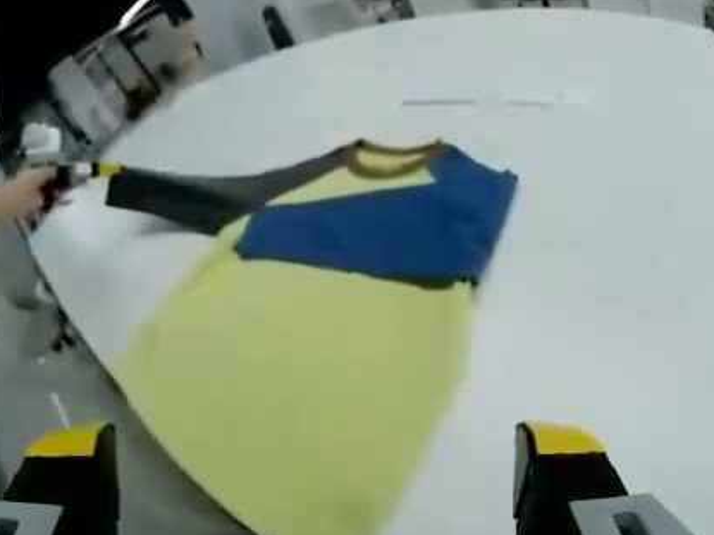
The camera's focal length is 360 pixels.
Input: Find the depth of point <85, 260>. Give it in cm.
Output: 65.7 centimeters.
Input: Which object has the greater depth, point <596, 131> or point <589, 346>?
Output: Point <596, 131>.
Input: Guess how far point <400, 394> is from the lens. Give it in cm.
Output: 25.3 centimeters.
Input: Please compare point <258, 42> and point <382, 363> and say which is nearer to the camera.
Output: Point <382, 363>.
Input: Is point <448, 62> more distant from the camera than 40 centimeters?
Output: Yes.
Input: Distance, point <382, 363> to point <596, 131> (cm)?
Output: 37.4 centimeters.
